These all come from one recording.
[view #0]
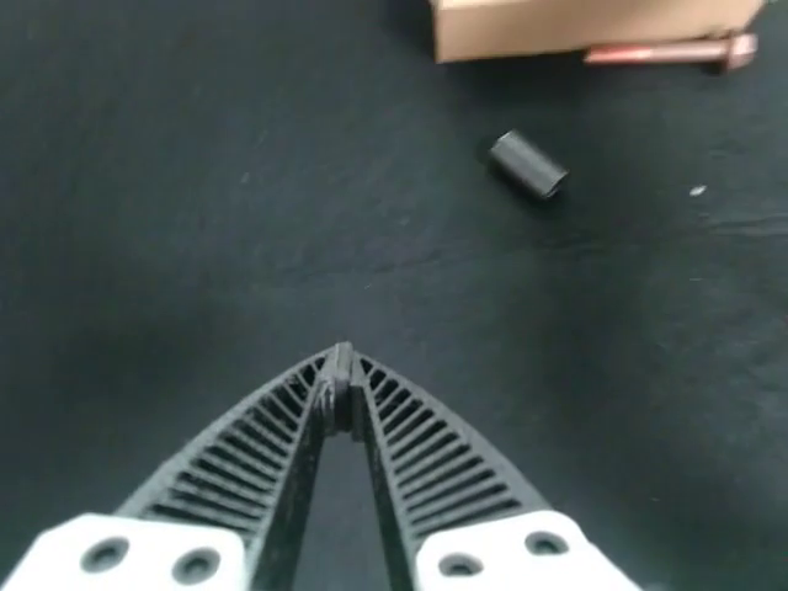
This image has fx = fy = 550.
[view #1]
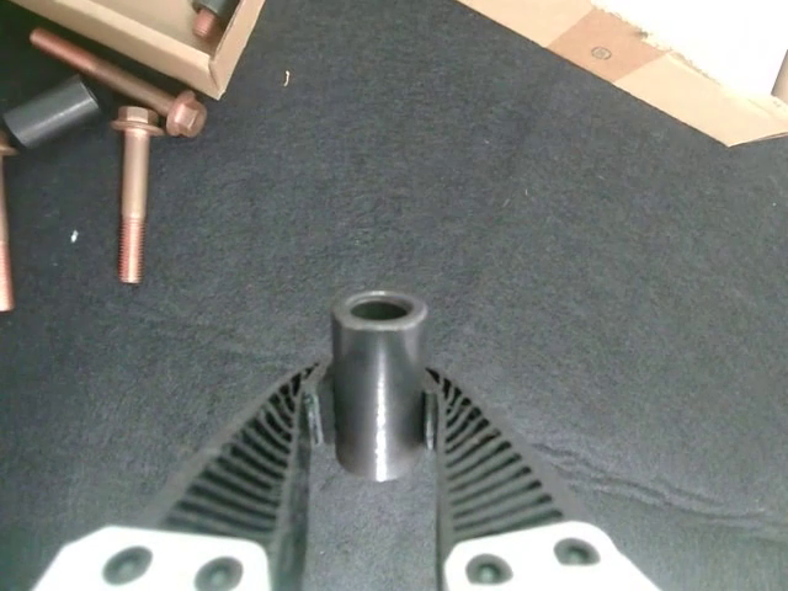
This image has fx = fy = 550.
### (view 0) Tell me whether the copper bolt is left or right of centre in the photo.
Right

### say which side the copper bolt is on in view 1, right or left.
Left

